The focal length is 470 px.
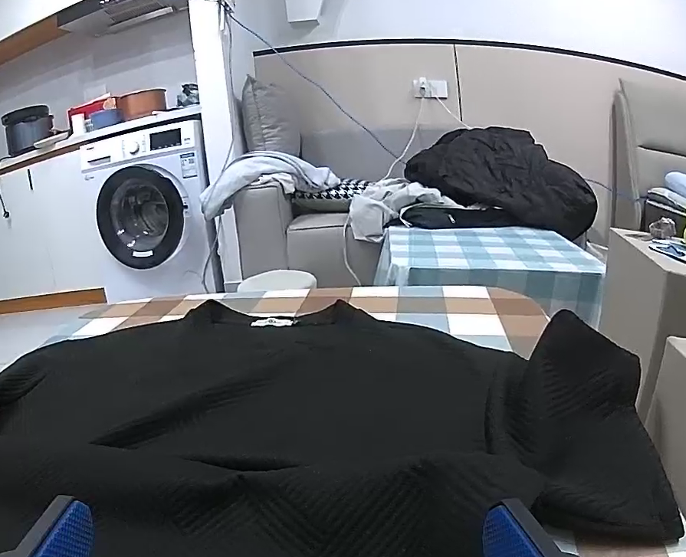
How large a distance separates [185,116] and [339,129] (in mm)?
1025

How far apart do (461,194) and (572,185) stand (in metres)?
0.534

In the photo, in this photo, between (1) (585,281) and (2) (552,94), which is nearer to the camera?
(1) (585,281)

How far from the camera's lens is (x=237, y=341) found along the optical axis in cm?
55.5

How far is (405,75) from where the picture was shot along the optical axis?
295.5 centimetres

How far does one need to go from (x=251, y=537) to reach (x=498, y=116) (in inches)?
126.17

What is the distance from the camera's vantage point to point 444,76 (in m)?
2.934

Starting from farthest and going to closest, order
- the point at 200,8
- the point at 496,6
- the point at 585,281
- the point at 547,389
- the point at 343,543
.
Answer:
the point at 496,6 > the point at 200,8 > the point at 585,281 > the point at 547,389 > the point at 343,543

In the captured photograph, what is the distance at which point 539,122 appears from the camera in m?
2.943

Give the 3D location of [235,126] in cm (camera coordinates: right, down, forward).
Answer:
(-54.1, -83.1, 238.4)

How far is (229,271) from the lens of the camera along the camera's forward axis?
8.046 feet

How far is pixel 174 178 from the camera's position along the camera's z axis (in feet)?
7.652

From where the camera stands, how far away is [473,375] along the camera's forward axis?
44.7 centimetres

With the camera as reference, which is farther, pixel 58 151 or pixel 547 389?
pixel 58 151

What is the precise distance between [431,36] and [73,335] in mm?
3044

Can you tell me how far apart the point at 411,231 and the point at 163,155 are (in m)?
1.475

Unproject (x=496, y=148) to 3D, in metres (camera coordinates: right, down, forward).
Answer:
(0.750, -0.656, 2.164)

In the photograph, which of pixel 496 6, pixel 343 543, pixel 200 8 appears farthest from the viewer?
pixel 496 6

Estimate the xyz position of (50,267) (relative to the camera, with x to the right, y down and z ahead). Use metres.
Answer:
(-1.927, -0.156, 2.725)

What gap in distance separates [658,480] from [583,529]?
9.2 cm

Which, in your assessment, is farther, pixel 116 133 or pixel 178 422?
pixel 116 133

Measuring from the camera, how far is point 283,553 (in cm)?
24.6

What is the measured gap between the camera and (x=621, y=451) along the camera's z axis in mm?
322
